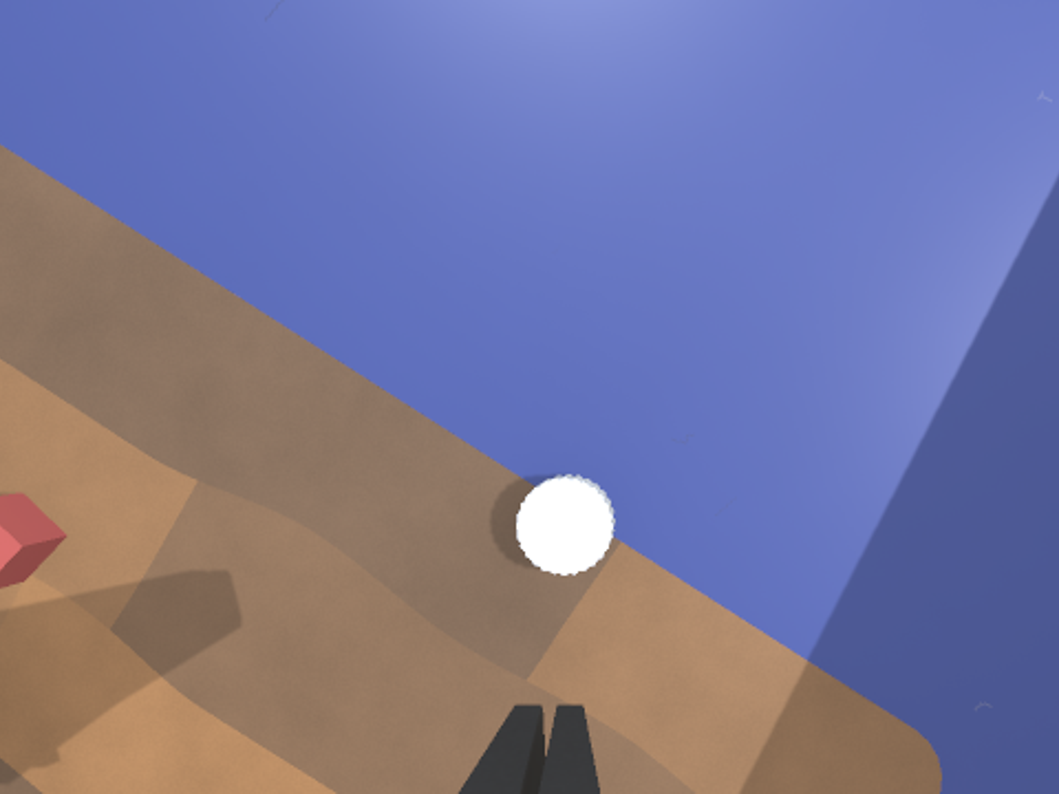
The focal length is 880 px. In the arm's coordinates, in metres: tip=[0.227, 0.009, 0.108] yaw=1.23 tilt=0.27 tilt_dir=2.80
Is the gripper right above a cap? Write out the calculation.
Cap: at (565, 523)
Where the gripper would land: (602, 574)
Error right in the image ≈ -0.009 m
Error up in the image ≈ 0.017 m
Image right, in the arm's axes = (cos(yaw), sin(yaw)) = (cos(1.23), sin(1.23)) = (0.334, 0.942)
Image up, in the arm's axes = (-sin(yaw), cos(yaw)) = (-0.942, 0.334)
Move = error right × image right + error up × image up = -0.009 × (0.334, 0.942) + 0.017 × (-0.942, 0.334) = (-0.019, -0.003) m
New position = tip + move = (0.227, 0.009) + (-0.019, -0.003) = (0.208, 0.006) m
Length of the move = √((-0.019)² + (-0.003)²) = 0.019 m
Lined up (within 0.02 m)? 0.019 < 0.02, so yes
